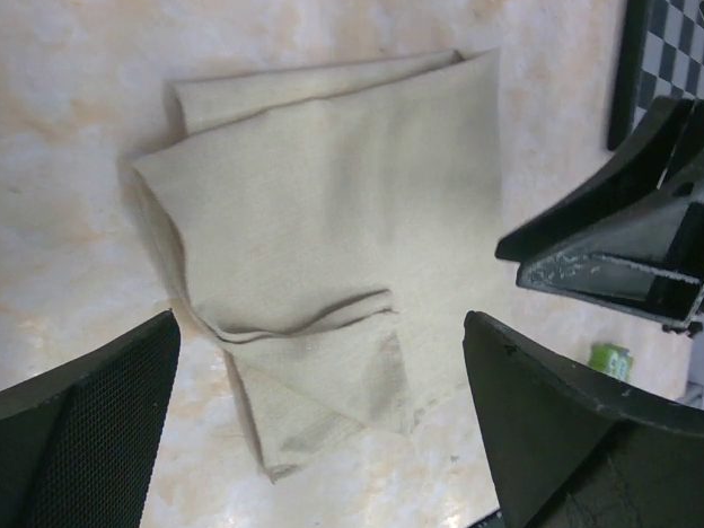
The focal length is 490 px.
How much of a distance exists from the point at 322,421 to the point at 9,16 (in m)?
0.28

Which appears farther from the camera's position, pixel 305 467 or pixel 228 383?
pixel 305 467

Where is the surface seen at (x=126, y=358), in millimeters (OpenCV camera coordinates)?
(-50, 21, 105)

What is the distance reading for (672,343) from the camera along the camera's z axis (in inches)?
28.13

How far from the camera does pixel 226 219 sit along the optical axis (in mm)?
261

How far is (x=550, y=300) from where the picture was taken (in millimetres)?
487

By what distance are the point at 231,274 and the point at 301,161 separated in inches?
3.07

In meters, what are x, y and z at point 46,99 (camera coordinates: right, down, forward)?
(-0.132, -0.071, 0.201)

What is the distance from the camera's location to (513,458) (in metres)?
0.11

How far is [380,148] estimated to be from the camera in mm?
322

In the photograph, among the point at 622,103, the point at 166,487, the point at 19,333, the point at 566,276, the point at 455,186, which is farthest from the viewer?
the point at 622,103

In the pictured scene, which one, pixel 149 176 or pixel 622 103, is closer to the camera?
pixel 149 176

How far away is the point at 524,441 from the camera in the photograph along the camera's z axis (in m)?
0.11

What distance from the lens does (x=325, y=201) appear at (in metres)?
0.30

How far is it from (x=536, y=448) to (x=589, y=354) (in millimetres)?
516

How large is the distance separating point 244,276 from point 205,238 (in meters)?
0.03

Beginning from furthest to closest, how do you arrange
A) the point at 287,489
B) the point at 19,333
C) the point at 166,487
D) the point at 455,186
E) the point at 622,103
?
the point at 622,103, the point at 455,186, the point at 287,489, the point at 166,487, the point at 19,333

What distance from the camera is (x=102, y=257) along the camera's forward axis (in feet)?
0.74

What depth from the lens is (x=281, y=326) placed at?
296 millimetres

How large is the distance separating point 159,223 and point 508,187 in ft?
0.96

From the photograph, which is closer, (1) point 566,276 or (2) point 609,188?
(1) point 566,276

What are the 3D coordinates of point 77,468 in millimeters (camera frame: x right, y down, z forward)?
(-49, 37, 84)

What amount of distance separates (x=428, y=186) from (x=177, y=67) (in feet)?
0.62
